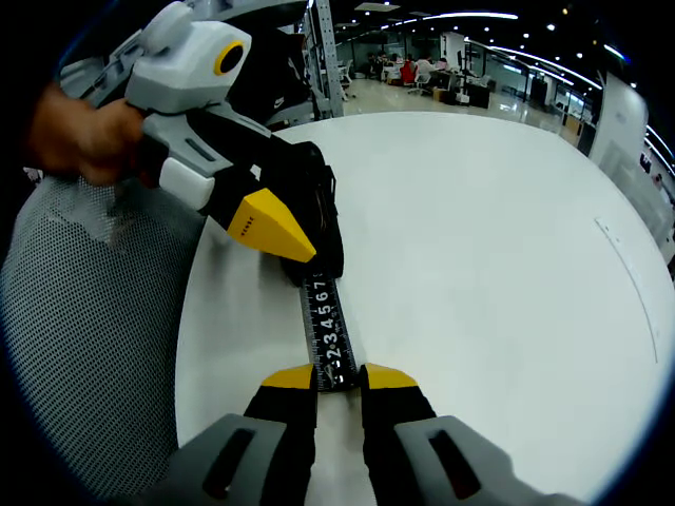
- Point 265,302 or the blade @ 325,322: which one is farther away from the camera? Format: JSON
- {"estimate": "point 265,302"}
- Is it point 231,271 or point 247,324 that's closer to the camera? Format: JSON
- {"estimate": "point 247,324"}
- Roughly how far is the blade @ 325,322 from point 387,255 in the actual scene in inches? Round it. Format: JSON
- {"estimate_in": 3}
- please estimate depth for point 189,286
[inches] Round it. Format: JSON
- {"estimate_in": 7}
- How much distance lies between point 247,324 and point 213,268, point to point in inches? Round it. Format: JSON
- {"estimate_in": 3}
